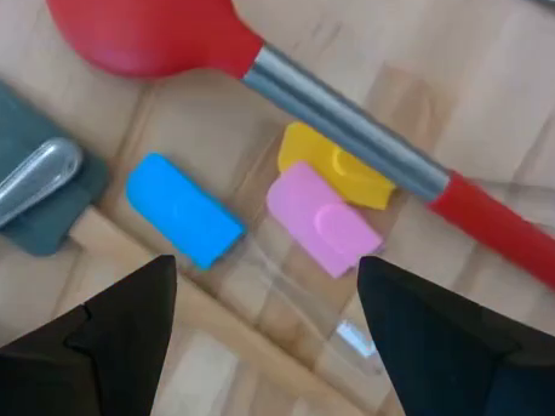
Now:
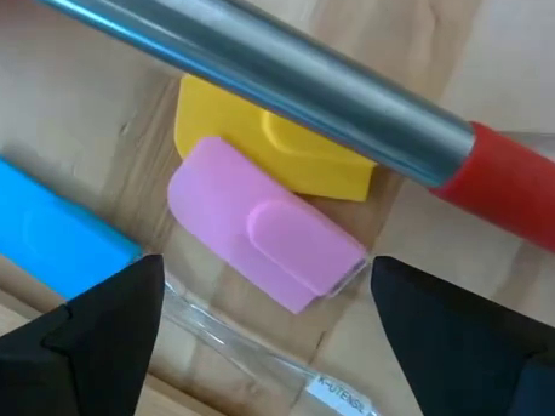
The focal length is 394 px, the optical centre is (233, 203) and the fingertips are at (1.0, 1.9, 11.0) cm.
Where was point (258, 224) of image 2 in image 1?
[322, 218]
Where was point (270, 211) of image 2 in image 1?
[330, 211]
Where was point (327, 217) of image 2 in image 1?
[362, 217]
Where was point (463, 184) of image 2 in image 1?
[442, 204]
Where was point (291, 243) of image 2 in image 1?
[340, 231]
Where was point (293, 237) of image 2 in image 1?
[342, 227]
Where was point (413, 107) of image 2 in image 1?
[420, 157]
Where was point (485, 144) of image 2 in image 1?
[455, 183]
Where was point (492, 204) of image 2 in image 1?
[458, 215]
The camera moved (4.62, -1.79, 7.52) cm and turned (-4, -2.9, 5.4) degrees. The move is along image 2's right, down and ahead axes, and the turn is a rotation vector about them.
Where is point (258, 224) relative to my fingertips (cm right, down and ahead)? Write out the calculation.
Same point in image 1: (322, 218)
Lens distortion: small
Corrected for the turn = (322, 218) rotated by (4, 2.9, -5.4) degrees = (343, 181)
Disparity in x = 343 - 258 = 85 px
Pixels from centre = 343 - 233 = 110 px
Depth = (focal length * move right - pixels from centre * move ahead) / disparity = (394 * 4.62 - 110 * 7.52) / 85 = (1820.28 - 827.2) / 85 = 993.08 / 85 = 11.7 cm
Right of the camera = (x - centre x) * depth / focal length = (258 - 233) * 11.7 / 394 = 0.7 cm
Down from the camera = (y - centre y) * depth / focal length = (224 - 203) * 11.7 / 394 = 0.6 cm
Offset = (right, down, depth) - fingertips = (0.7, 0.6, 11.7) - (1.0, 1.9, 11.0) = (-0.3, -1.3, 0.7) cm
Would closing now pinch that exact spot? maybe
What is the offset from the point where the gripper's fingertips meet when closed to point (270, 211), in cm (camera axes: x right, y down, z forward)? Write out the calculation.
Same point in image 1: (330, 211)
Lens distortion: small
Corrected for the turn = (330, 211) rotated by (4, 2.9, -5.4) degrees = (351, 173)
Disparity in x = 351 - 270 = 81 px
Pixels from centre = 351 - 233 = 118 px
Depth = (focal length * move right - pixels from centre * move ahead) / disparity = (394 * 4.62 - 118 * 7.52) / 81 = (1820.28 - 887.36) / 81 = 932.92 / 81 = 11.5 cm
Right of the camera = (x - centre x) * depth / focal length = (270 - 233) * 11.5 / 394 = 1.1 cm
Down from the camera = (y - centre y) * depth / focal length = (211 - 203) * 11.5 / 394 = 0.2 cm
Offset = (right, down, depth) - fingertips = (1.1, 0.2, 11.5) - (1.0, 1.9, 11.0) = (0.1, -1.7, 0.5) cm
Would closing now pinch that exact spot? maybe
